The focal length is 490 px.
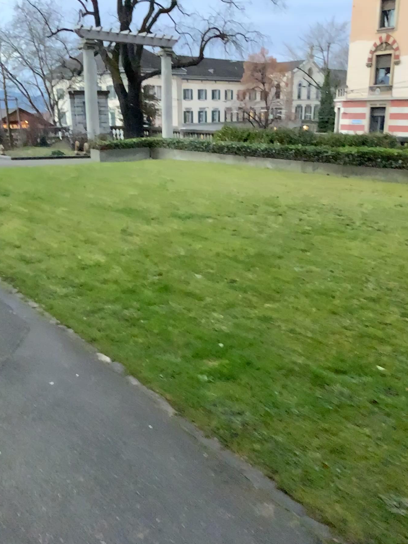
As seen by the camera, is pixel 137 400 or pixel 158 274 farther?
pixel 158 274

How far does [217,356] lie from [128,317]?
3.01 ft

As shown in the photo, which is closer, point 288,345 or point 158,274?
point 288,345

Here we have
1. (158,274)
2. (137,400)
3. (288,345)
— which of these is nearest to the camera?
(137,400)

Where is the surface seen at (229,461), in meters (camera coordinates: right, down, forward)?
(0.11, 0.87, 2.22)

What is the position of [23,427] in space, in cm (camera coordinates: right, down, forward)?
(-91, 78, 244)

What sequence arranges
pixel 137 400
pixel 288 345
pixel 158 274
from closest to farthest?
pixel 137 400 < pixel 288 345 < pixel 158 274

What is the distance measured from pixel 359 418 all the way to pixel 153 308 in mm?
1897

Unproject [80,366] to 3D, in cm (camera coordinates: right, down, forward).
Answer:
(-78, 59, 306)

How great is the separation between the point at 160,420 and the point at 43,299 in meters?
2.05

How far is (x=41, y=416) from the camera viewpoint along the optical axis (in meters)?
2.53

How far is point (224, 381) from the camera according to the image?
2.86 meters

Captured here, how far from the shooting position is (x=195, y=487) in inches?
81.0

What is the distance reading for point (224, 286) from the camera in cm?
434

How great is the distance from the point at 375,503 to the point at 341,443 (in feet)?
1.24

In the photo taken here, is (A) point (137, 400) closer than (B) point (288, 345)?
Yes

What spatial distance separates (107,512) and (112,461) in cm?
30

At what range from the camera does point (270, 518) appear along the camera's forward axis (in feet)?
6.20

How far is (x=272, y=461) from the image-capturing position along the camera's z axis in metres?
2.20

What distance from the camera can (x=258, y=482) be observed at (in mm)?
2084

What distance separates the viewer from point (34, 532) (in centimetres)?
181

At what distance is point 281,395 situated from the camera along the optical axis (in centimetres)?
270

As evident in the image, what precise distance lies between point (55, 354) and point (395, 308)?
100 inches
